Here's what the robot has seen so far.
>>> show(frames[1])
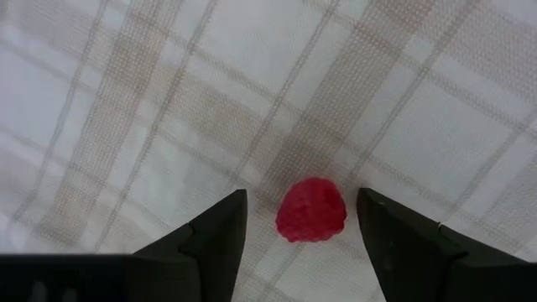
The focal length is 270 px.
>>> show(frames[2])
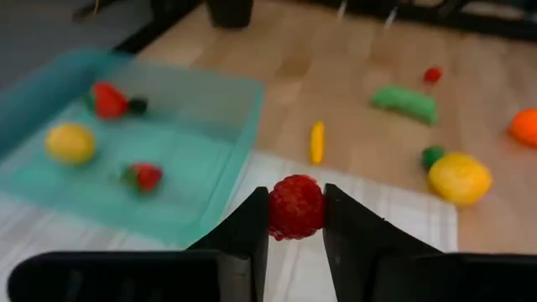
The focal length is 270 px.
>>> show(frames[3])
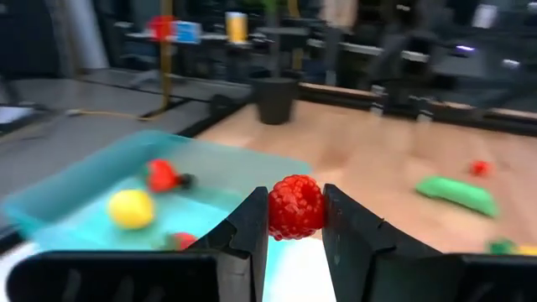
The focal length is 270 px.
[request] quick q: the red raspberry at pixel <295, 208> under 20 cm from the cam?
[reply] yes
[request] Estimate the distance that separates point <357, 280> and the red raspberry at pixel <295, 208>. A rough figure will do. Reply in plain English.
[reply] Close to 3 cm.
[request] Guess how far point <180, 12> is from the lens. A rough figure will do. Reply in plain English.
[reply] Its depth is about 368 cm.
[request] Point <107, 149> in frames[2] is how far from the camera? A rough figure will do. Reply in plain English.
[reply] Roughly 32 cm from the viewpoint.
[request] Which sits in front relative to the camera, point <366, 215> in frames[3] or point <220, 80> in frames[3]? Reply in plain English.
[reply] Pretty sure it's point <366, 215> in frames[3].
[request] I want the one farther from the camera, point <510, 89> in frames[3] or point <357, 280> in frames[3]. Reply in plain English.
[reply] Point <510, 89> in frames[3], I'd say.
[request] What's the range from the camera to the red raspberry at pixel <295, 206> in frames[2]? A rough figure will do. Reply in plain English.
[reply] Roughly 9 cm from the viewpoint.
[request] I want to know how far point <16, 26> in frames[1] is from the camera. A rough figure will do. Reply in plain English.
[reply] It's about 10 cm away.
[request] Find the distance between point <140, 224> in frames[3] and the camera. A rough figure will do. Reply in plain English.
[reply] 30 cm, roughly.
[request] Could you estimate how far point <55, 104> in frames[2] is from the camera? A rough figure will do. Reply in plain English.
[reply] That's 33 cm.
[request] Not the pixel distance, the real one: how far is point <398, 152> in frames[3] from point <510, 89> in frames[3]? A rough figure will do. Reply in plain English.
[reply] Around 31 cm, point to point.
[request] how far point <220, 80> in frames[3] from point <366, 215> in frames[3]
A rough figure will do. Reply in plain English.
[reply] The distance is about 406 cm.
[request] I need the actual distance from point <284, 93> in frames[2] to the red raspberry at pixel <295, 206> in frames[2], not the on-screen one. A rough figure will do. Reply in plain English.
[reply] Around 34 cm.
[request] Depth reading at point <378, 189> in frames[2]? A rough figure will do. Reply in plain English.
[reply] 30 cm, roughly.
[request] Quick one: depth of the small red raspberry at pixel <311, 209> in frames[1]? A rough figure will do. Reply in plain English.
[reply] It's 10 cm away.
